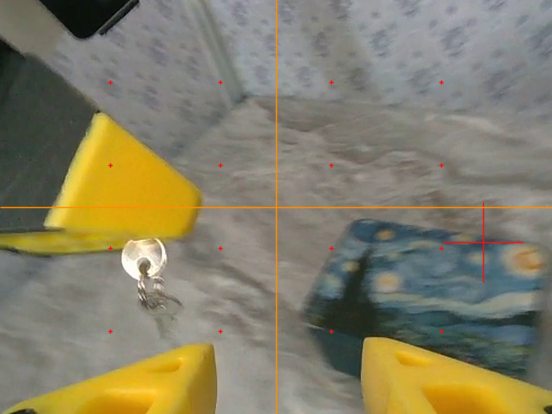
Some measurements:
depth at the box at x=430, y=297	35.2 cm
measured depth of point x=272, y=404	40.9 cm
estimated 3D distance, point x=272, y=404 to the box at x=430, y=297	17.7 cm
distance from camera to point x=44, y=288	65.3 cm
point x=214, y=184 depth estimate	72.1 cm
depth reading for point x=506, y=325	31.4 cm
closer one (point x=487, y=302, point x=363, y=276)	Point x=487, y=302
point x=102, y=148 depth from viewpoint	12.3 cm
